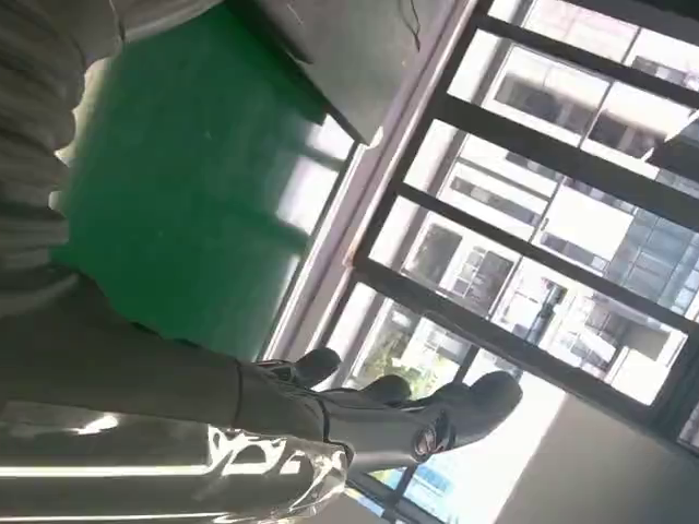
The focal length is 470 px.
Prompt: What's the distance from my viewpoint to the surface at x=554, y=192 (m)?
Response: About 2.77 metres

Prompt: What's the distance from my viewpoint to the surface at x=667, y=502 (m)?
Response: About 2.26 metres

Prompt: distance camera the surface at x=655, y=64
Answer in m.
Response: About 2.63 metres

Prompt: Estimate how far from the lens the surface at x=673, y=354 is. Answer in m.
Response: About 2.44 metres

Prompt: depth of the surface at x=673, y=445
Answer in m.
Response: About 2.29 metres

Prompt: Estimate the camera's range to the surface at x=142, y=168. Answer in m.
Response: About 0.49 metres

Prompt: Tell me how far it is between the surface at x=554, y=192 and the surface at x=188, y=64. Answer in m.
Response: About 2.70 metres

